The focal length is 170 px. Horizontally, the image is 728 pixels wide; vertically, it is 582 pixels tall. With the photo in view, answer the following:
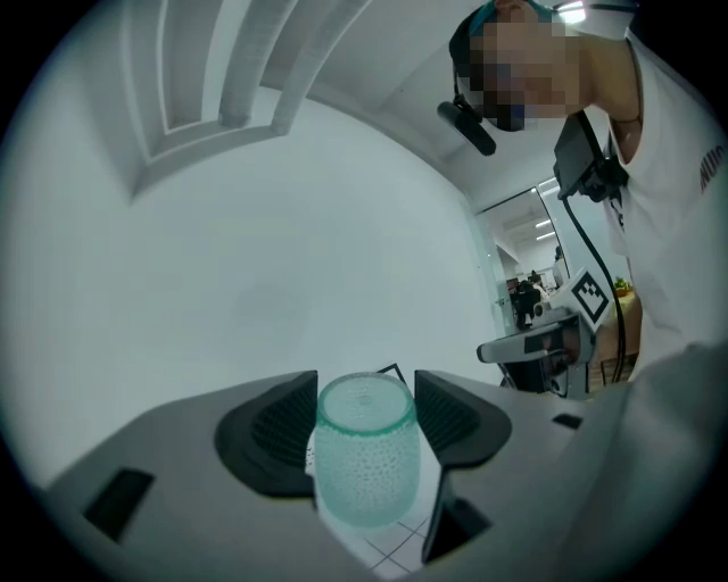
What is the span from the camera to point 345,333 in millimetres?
555

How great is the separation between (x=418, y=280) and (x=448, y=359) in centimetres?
45.8

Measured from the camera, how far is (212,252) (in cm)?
37.3

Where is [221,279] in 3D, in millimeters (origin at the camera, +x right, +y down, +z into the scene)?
(-377, -32, 378)

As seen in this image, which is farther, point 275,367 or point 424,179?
point 424,179

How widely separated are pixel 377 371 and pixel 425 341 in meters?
0.306

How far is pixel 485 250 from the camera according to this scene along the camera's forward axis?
145.2 cm

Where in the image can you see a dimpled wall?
(365, 462)

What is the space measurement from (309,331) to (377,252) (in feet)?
1.417

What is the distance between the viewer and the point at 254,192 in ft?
1.569

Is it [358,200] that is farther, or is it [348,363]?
[358,200]

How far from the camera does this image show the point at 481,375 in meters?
1.005

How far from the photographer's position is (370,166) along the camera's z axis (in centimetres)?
88.3

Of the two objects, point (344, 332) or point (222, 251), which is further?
point (344, 332)

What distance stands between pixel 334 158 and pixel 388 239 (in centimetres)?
50.5

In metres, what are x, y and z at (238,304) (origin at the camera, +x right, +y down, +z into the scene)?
(-0.330, 0.035, 0.392)

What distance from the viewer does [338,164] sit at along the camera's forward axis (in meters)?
0.741

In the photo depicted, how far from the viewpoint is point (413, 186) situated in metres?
1.096
